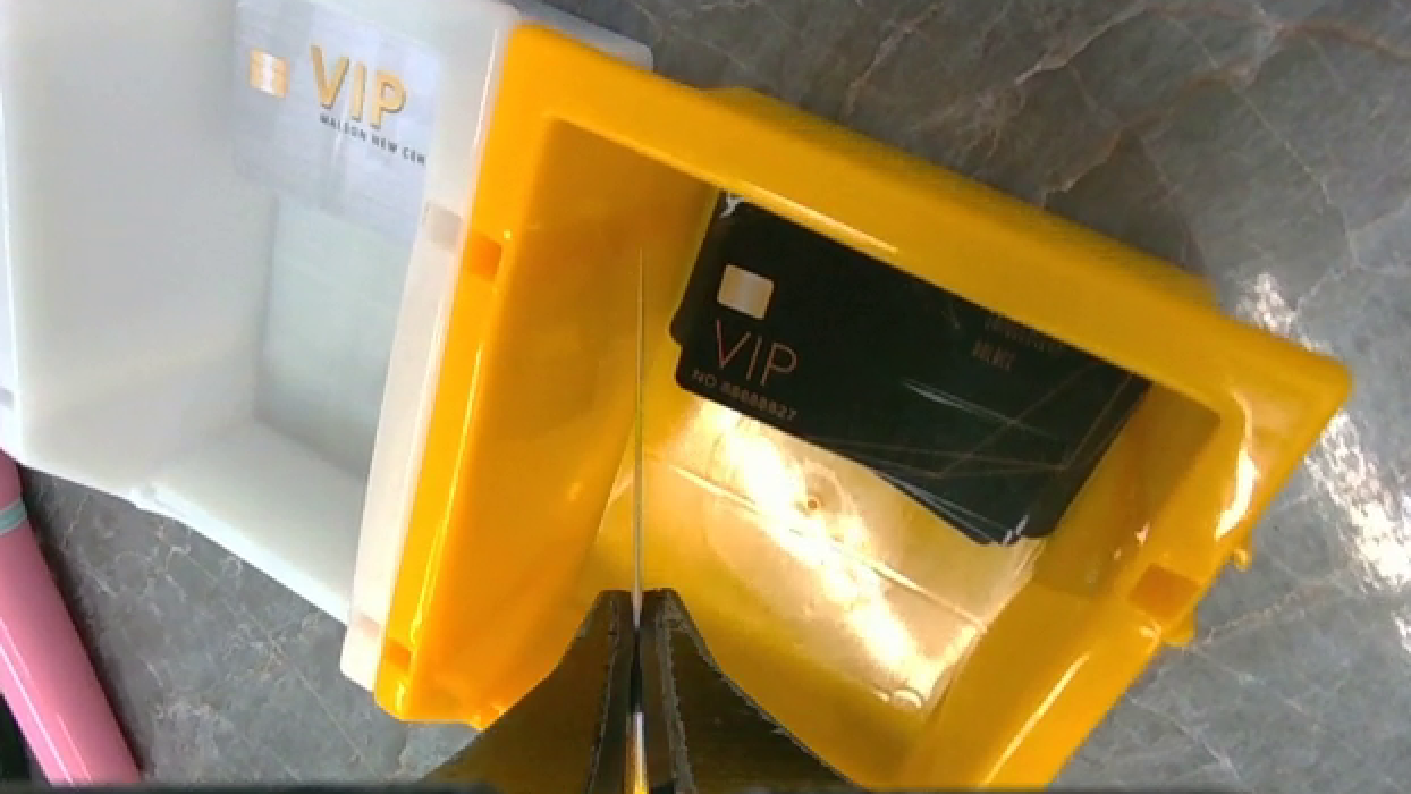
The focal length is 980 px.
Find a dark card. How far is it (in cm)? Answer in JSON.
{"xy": [831, 345], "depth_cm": 20.1}
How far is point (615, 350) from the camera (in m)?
0.209
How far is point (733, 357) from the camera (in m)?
0.212
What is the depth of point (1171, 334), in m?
0.118
